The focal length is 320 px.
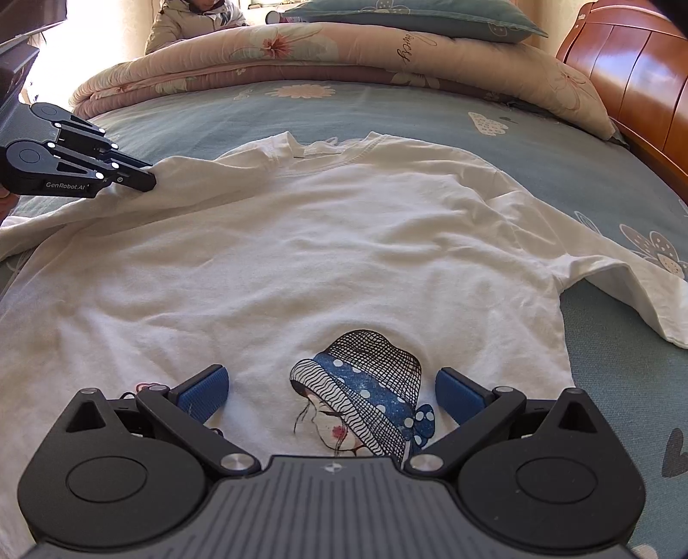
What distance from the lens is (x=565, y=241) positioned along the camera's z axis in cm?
20.2

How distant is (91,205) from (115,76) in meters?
1.02

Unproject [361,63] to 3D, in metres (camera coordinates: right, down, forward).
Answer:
(0.069, -0.566, 0.638)

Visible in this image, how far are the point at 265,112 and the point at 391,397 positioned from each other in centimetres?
50.3

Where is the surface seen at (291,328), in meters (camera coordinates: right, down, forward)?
(-0.022, 0.018, 0.166)

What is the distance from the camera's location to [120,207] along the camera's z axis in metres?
0.23

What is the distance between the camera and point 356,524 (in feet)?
0.13

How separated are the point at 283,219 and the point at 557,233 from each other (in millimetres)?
218

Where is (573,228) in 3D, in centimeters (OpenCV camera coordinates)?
(19.8, -5.5, 20.6)

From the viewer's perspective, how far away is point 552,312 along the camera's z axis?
0.16 meters

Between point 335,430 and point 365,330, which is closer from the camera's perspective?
point 335,430

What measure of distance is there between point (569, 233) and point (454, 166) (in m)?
0.12

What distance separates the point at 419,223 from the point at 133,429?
21.1 cm

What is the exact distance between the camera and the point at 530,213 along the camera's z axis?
21.5 centimetres

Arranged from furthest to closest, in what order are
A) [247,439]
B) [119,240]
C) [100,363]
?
[119,240]
[100,363]
[247,439]

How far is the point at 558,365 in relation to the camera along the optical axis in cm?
13.9

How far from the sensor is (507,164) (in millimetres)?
325

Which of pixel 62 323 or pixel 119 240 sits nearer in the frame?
pixel 62 323

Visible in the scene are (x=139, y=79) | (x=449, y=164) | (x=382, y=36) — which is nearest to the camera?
(x=449, y=164)

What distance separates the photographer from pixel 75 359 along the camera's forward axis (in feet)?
0.49

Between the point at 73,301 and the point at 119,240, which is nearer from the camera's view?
the point at 73,301

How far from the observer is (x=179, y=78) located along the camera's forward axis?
740mm

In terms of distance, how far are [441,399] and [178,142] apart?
461 millimetres
